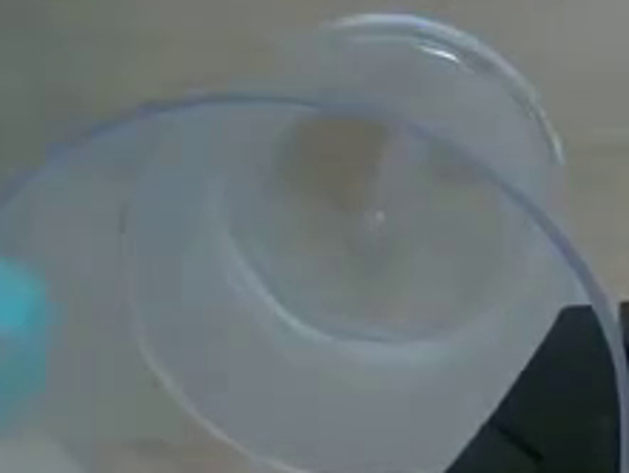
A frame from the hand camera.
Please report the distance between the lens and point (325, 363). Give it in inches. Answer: 7.6 inches
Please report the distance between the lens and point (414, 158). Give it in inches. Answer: 7.4 inches
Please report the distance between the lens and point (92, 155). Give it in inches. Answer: 7.9 inches
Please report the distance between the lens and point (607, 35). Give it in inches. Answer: 6.7 inches
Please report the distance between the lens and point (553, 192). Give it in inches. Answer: 7.1 inches
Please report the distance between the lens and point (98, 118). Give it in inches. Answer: 7.8 inches
